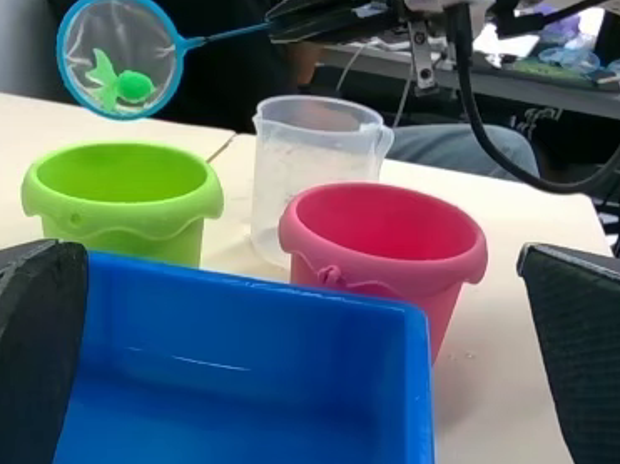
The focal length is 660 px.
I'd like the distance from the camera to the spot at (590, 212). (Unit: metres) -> Looks like 0.584 m.
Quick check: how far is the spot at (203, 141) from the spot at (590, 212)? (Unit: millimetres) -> Straight line: 388 mm.
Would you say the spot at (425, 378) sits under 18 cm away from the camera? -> No.
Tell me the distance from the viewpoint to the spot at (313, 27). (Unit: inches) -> I'd say 15.4 in.
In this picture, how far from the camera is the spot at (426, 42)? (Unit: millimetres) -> That's 363 mm.
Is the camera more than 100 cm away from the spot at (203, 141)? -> No.
